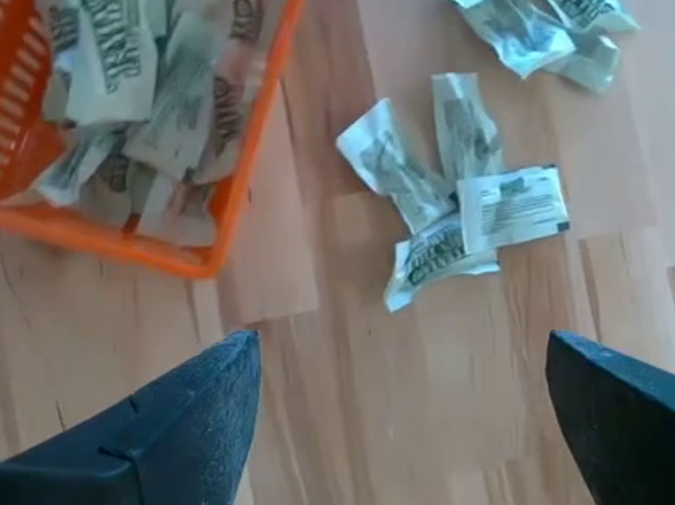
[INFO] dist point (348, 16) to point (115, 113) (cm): 12
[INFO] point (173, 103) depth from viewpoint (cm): 20
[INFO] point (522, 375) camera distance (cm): 25
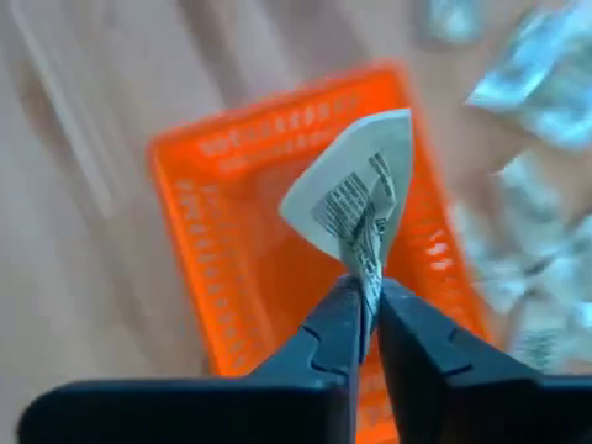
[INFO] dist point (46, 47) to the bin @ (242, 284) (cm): 18
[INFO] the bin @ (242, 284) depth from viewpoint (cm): 21
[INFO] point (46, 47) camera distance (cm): 25
